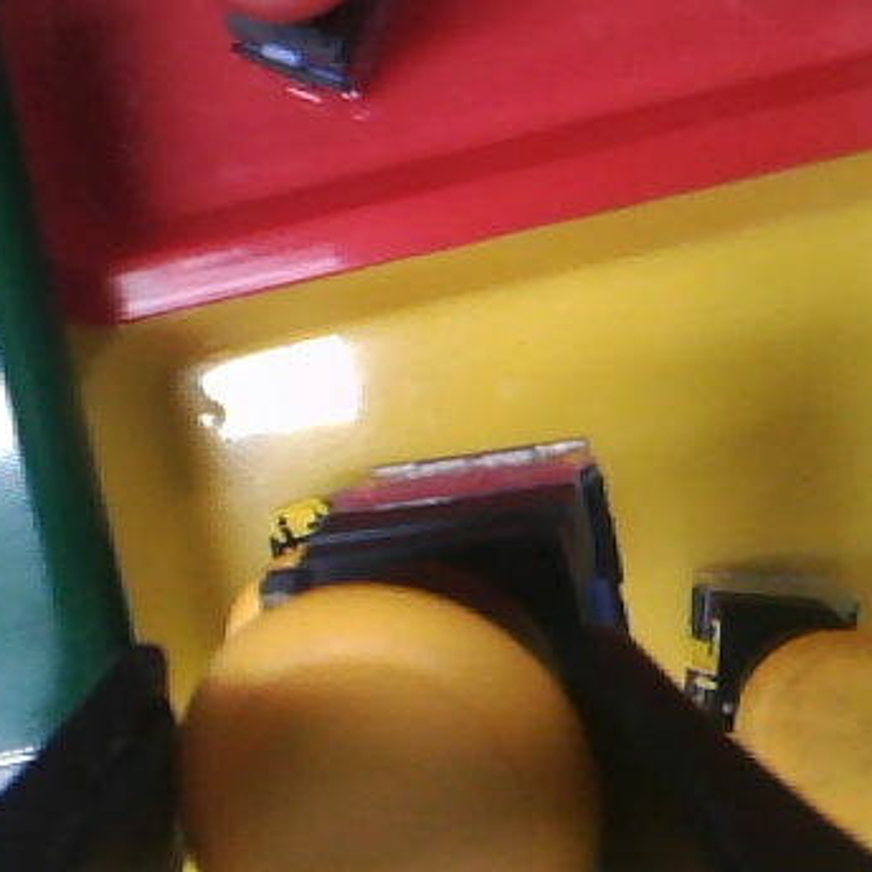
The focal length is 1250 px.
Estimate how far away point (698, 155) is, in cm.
27.0
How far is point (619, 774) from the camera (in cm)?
9.4
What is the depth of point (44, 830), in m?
0.082
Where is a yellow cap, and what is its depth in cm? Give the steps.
Position in the image: (389, 782)
Endpoints: (183, 793), (594, 793)
Size in pixels = 594 - 183 = 411 px
Actual size ≈ 3.3 cm
Distance from the camera = focal length * actual size / size in pixels = 1250 * 3.3 / 411 = 10.0 cm
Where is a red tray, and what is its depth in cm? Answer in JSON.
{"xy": [604, 46], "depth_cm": 29.9}
